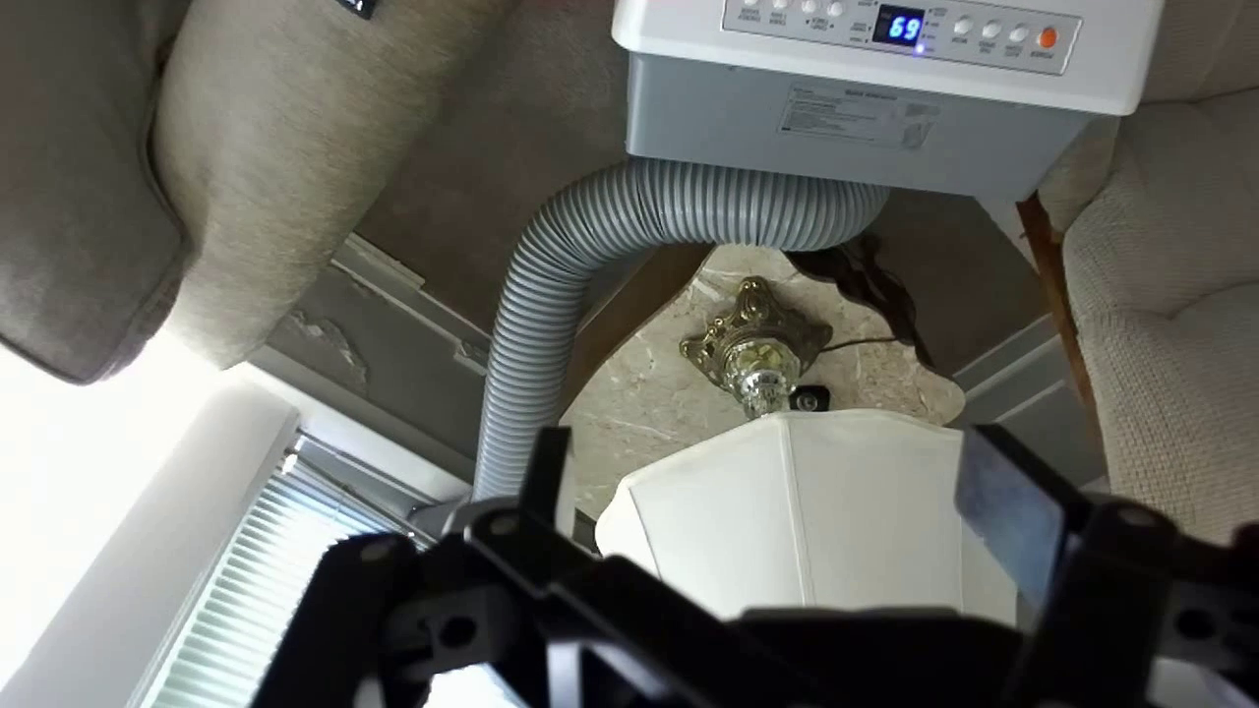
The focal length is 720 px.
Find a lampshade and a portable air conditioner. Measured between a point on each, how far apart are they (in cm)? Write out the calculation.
Lampshade: at (856, 520), depth ≈ 67.1 cm
Portable air conditioner: at (865, 65), depth ≈ 64.3 cm
Gap across the image ≈ 41.2 cm
Depth gap = 67.1 - 64.3 = 2.8 cm
Distance = sqrt(gap across the image^2 + depth gap^2) = sqrt(41.2^2 + 2.8^2) = 41.3 cm
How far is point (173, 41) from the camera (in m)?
0.865
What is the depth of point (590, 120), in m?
1.498
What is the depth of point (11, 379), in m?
1.047
